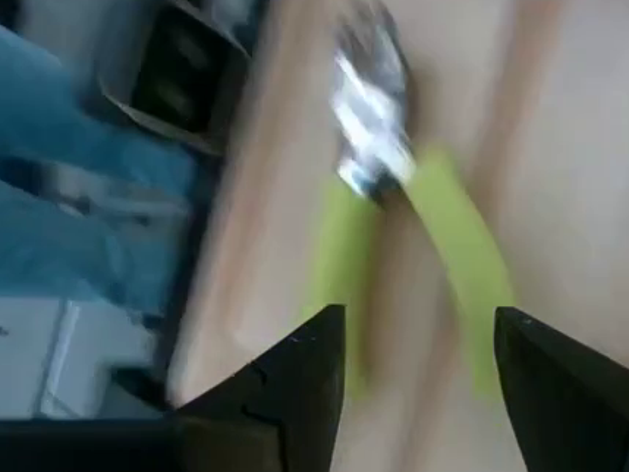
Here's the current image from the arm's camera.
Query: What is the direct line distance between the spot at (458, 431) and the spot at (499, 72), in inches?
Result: Close to 4.1 in.
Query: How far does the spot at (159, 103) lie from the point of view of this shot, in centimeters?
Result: The spot at (159, 103) sits about 17.8 cm away.
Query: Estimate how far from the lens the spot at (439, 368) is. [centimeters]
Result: Close to 13.3 cm.
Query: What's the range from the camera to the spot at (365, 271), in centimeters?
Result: Looks like 14.8 cm.
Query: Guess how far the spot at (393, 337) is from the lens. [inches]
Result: 5.6 in or so.
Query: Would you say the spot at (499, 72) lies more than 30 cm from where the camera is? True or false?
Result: False
